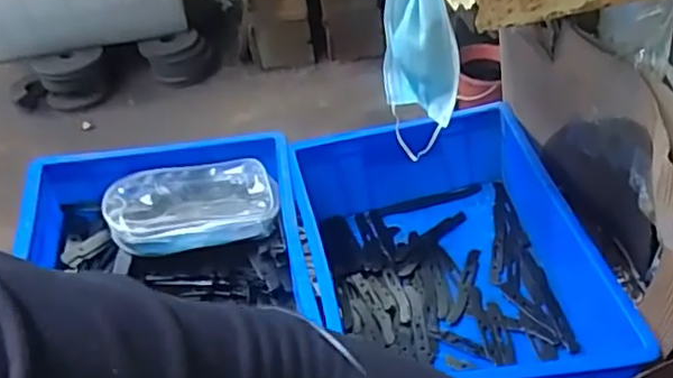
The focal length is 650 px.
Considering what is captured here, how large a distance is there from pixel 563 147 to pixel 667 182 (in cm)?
25.3

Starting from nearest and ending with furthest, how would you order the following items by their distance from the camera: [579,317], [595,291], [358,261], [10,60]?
1. [595,291]
2. [579,317]
3. [358,261]
4. [10,60]

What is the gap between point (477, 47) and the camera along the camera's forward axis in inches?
81.30

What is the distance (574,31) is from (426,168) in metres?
0.31

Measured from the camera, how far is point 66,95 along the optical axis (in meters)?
2.29

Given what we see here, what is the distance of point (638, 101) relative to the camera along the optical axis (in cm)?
58.0

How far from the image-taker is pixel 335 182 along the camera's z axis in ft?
2.98

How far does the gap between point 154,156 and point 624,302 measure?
1.923 feet

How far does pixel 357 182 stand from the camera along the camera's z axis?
0.91 metres

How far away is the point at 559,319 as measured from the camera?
752 mm

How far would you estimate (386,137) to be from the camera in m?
0.87

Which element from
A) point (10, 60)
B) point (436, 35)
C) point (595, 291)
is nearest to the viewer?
point (436, 35)

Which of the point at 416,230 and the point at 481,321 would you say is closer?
the point at 481,321

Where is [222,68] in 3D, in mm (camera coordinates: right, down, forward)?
(-365, -397, 2268)

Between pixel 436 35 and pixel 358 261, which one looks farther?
pixel 358 261

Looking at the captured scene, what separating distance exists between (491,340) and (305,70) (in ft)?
5.54

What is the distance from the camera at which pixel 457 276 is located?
0.84 m

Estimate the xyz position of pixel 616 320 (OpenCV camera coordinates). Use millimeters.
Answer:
(284, 133, 622)

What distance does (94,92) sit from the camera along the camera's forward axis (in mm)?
2293

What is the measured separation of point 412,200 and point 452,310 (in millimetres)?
194

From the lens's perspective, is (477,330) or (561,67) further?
(477,330)

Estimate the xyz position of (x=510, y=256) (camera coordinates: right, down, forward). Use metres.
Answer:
(0.231, 0.089, 0.829)

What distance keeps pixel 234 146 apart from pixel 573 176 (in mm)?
437
